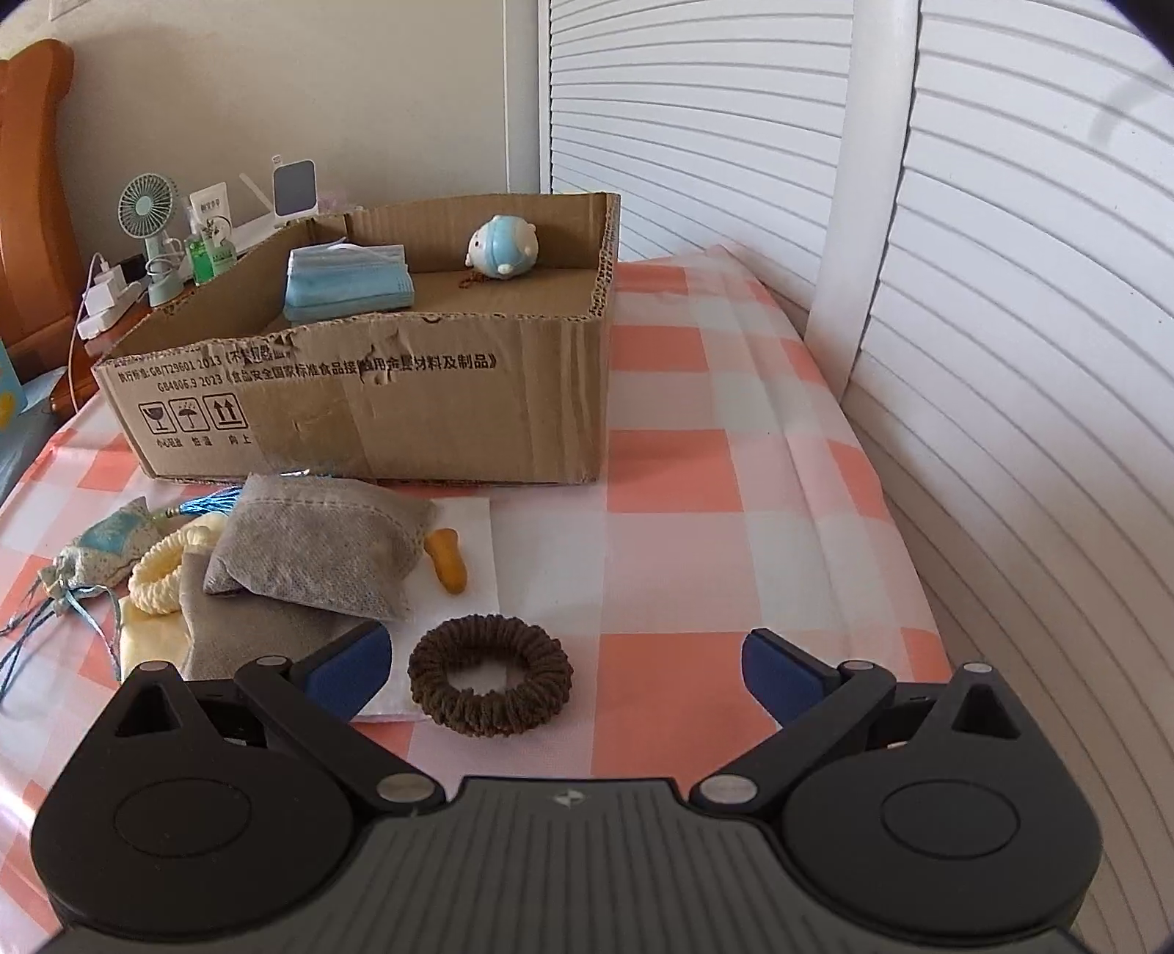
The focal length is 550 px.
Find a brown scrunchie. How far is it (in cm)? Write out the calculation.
Location: (458, 643)
Edge pixels: (409, 675), (571, 675)
Size in the image = 571 - 409 = 162 px
True size ≈ 4.8 cm
Depth = focal length * true size / size in the image = 550 * 4.8 / 162 = 16.3 cm
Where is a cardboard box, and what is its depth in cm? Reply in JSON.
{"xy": [486, 382], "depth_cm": 19.0}
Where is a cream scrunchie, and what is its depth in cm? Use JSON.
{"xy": [152, 584], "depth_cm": 17.0}
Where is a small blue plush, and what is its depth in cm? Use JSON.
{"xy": [503, 249], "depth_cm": 34.4}
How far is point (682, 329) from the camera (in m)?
0.331
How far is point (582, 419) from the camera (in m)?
0.200
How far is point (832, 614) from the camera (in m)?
0.177
